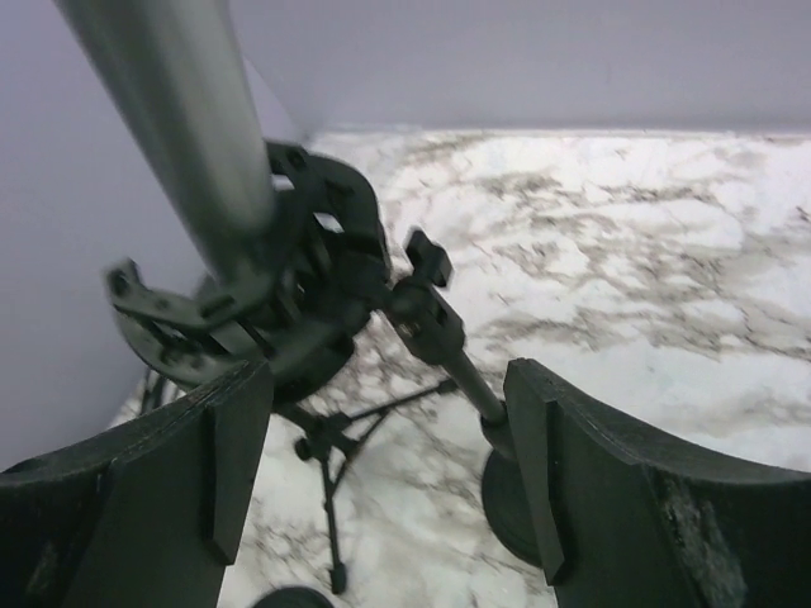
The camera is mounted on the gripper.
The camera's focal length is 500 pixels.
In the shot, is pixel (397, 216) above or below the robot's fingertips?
Above.

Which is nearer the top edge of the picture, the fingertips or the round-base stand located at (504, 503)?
The fingertips.

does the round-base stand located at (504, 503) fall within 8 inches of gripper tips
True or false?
False.

